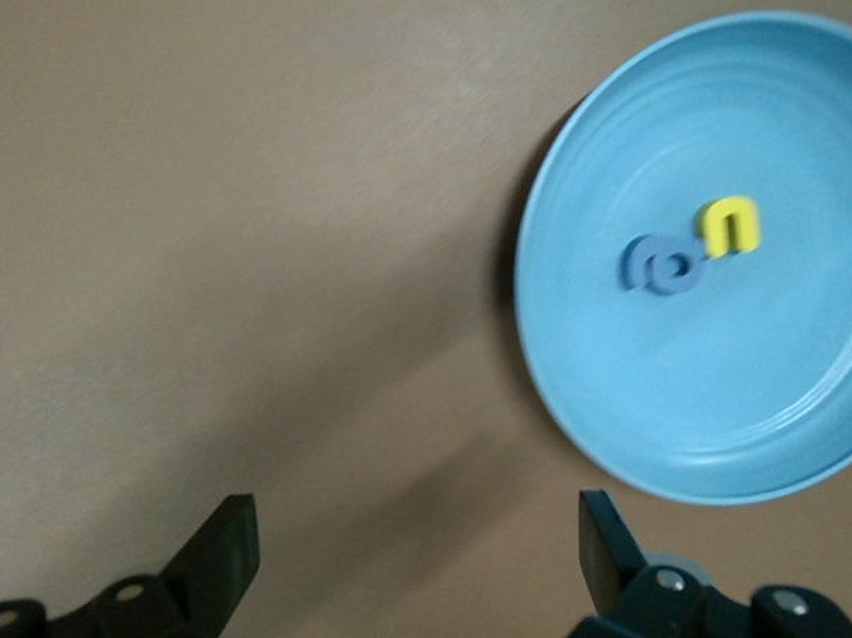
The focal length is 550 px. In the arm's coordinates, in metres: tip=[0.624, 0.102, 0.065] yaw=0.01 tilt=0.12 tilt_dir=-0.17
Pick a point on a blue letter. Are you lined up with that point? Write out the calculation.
Blue letter: at (661, 264)
Where the gripper would land: (409, 420)
Offset right in the image ~ 0.108 m
Offset up in the image ~ 0.064 m
Image right, in the arm's axes = (cos(yaw), sin(yaw)) = (cos(0.01), sin(0.01)) = (1.000, 0.010)
Image up, in the arm's axes = (-sin(yaw), cos(yaw)) = (-0.010, 1.000)
Move = offset right * image right + offset up * image up = 0.108 * (1.000, 0.010) + 0.064 * (-0.010, 1.000) = (0.107, 0.065) m
Target = tip + move = (0.624, 0.102) + (0.107, 0.065) = (0.731, 0.167) m
Length of the move = sqrt(0.107**2 + 0.065**2) = 0.125 m
Lined up (within 0.02 m)? 0.125 >= 0.02, so no
